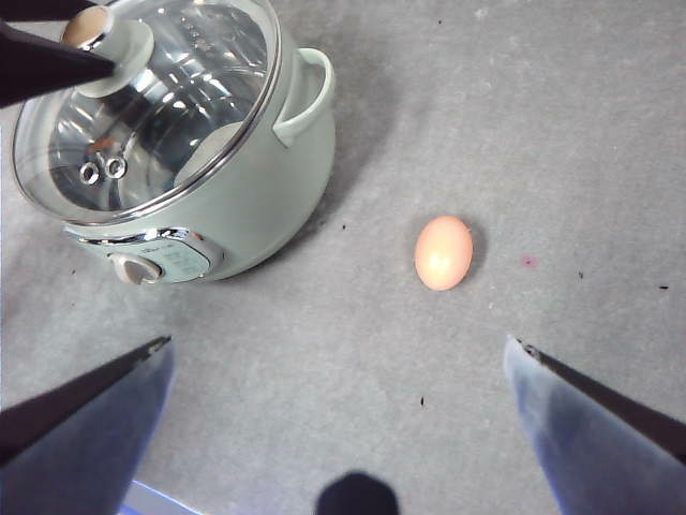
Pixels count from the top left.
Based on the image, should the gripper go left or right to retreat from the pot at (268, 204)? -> right
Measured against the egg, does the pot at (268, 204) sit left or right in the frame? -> left
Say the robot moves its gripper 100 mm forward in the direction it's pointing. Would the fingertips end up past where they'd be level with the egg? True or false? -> false
